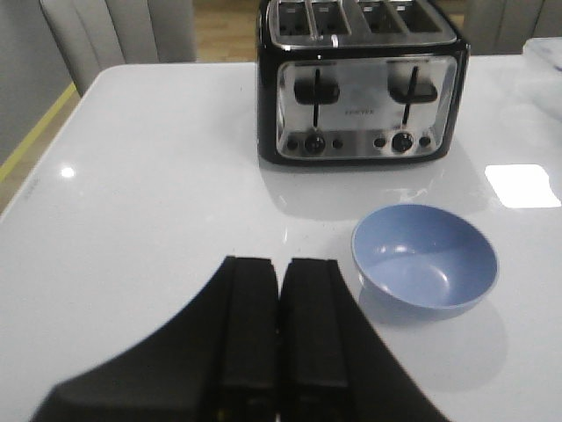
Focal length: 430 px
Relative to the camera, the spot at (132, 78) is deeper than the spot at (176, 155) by 0.186 m.
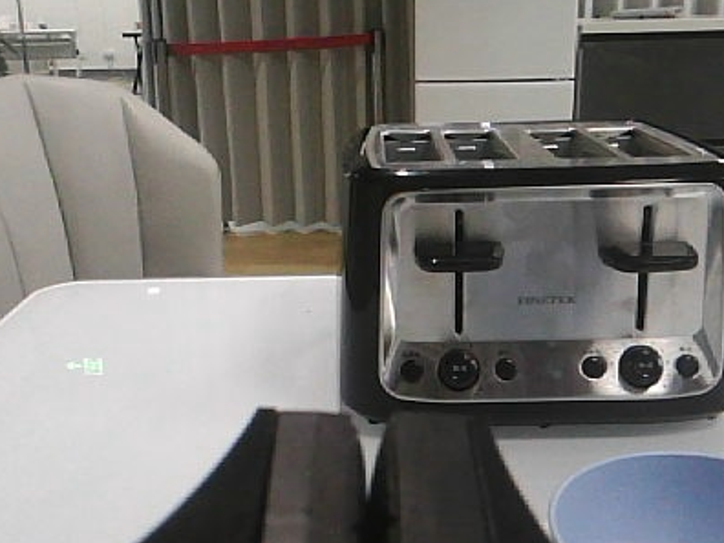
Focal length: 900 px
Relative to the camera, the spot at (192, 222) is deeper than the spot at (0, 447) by 1.049 m.
